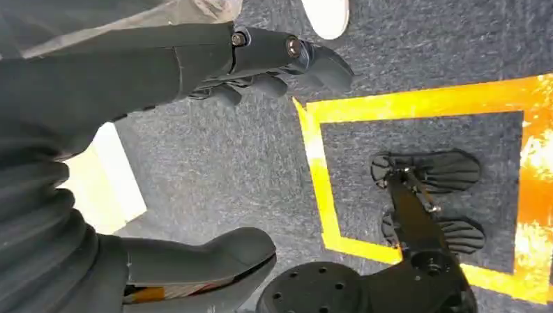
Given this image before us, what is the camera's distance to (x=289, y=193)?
1020 millimetres

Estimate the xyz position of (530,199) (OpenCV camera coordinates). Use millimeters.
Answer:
(516, 87, 599)

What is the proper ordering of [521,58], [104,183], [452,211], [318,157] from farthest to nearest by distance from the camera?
[104,183], [318,157], [452,211], [521,58]

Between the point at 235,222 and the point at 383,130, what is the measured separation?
0.80m

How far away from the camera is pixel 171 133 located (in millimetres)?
1315

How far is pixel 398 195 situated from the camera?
0.57 m

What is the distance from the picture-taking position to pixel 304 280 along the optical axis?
32.8 centimetres

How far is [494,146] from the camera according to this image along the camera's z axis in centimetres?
60.2

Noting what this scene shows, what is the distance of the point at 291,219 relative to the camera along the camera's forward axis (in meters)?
1.06

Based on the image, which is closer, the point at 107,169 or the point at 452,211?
the point at 452,211

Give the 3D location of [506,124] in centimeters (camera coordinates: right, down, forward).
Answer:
(44.7, -6.2, 57.6)

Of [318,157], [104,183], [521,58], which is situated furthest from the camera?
[104,183]

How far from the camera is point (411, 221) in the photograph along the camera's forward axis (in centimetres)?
48.2

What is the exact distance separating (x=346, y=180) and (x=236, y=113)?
431mm

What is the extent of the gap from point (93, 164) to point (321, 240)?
1295 mm

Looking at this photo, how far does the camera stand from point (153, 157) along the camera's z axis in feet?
4.92

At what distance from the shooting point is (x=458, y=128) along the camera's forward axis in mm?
628

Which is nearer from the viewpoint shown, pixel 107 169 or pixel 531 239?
pixel 531 239

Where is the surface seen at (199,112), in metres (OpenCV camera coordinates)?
(-0.289, -0.165, 1.140)

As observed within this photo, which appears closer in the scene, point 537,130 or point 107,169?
point 537,130

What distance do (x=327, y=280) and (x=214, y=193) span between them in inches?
40.74

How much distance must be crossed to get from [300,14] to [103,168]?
55.51 inches

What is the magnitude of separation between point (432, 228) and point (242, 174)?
2.543ft
